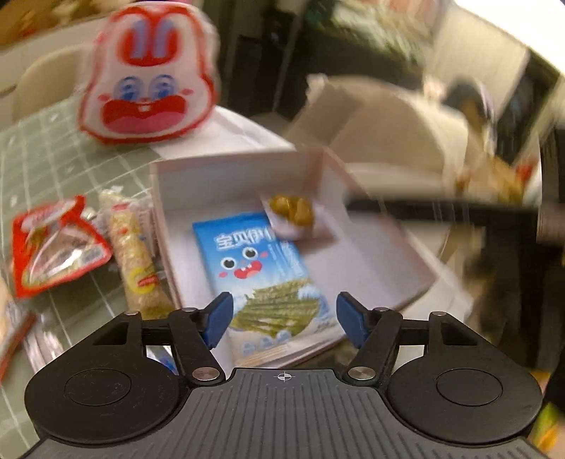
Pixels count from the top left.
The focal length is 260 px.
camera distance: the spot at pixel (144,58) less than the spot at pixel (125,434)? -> no
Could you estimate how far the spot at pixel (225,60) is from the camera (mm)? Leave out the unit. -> 2399
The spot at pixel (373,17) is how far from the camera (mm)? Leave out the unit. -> 1393
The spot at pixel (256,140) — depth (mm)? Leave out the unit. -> 386
